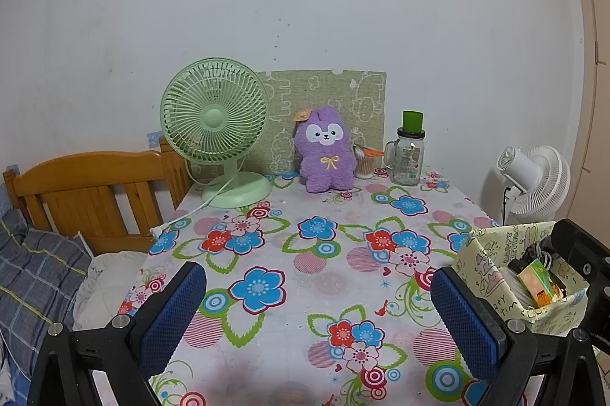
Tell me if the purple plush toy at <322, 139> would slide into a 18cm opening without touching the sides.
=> Yes.
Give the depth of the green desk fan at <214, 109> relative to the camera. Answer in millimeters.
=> 454mm.
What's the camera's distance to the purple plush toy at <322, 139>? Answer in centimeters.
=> 64.5cm.
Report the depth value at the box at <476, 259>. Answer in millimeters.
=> 283mm.
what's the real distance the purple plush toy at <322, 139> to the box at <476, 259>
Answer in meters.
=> 0.454m.
